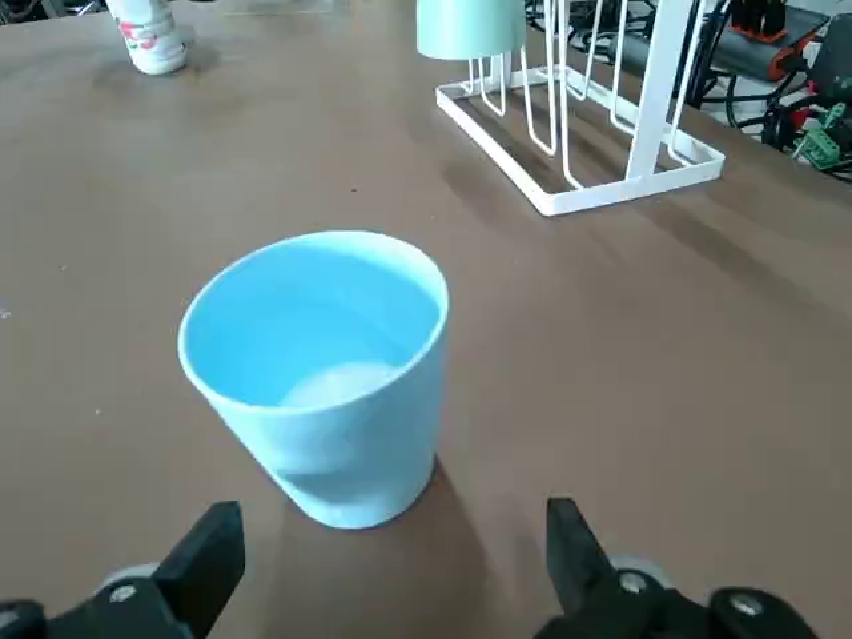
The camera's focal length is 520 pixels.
Along the tool axis, the cup at column 321, row 381 sits beyond the tool tip by 5 cm.
In the tool frame, the up-or-down offset from the tool line to the cup at column 321, row 381 is 3 cm up.
Relative to the gripper, the cup at column 321, row 381 is on the left.
